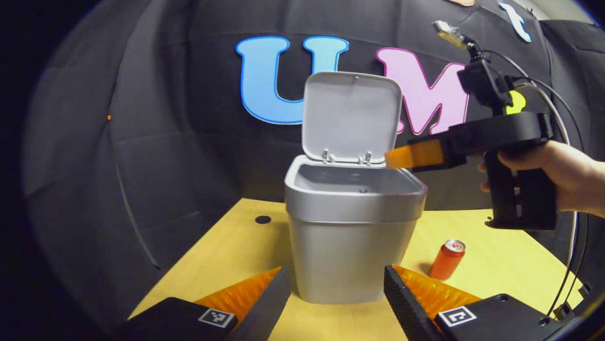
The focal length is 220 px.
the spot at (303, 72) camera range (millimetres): 542
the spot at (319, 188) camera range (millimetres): 470
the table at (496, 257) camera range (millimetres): 386
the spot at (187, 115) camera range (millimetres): 642
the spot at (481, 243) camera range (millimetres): 471
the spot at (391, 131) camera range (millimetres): 397
